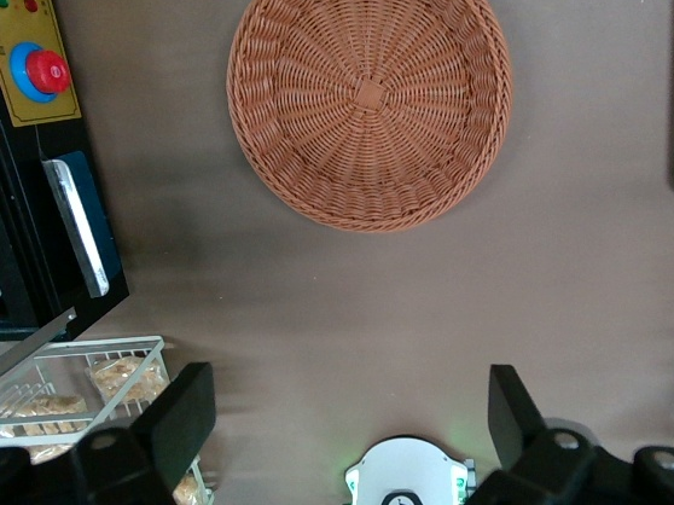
Operator: Range to the round reddish-brown basket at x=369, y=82? I need it in metres. Return JSON.
Robot: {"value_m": 0.512}
Operator: I'd like to know the vertical offset, gripper frame, from my fingers' line to the round reddish-brown basket. I need it in metres. Return JSON. Count up as positive.
Robot: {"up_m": 0.143}
